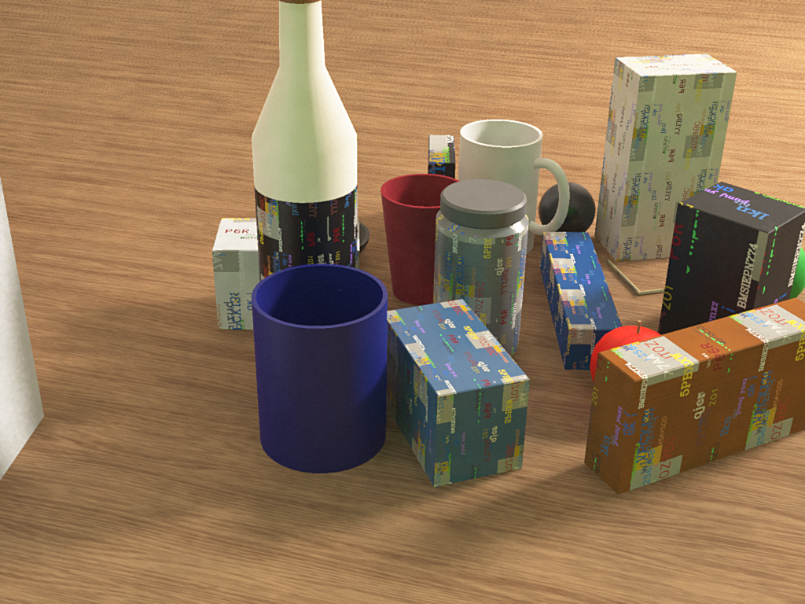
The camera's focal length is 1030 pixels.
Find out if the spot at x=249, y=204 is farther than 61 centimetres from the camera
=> Yes.
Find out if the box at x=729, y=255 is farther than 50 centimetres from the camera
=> Yes.
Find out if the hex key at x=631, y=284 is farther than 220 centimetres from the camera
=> No.
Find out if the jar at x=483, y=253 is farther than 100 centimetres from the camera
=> No.
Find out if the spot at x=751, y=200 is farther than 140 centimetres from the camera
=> No.
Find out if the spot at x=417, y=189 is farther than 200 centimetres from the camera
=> No.
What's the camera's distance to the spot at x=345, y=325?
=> 65.3 centimetres.
